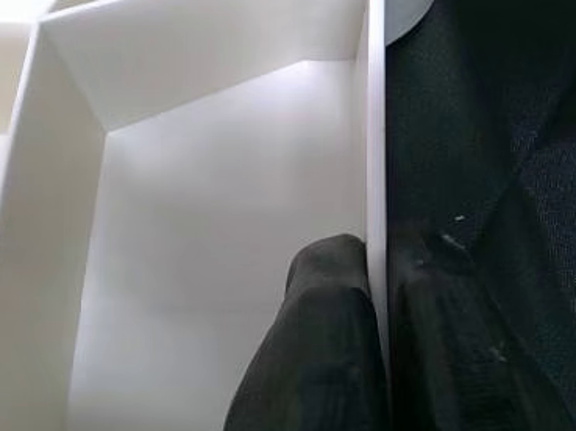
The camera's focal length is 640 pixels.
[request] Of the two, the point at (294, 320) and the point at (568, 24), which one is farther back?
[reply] the point at (568, 24)
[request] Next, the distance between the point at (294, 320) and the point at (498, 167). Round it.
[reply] approximately 10 centimetres
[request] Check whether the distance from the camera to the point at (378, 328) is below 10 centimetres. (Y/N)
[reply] Y
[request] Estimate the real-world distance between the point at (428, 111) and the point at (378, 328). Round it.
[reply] approximately 10 centimetres
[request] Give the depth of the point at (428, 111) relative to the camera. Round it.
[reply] approximately 16 centimetres
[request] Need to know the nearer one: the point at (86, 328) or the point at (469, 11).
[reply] the point at (86, 328)
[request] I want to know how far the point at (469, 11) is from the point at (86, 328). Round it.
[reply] approximately 13 centimetres
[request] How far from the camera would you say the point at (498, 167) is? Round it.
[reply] approximately 15 centimetres
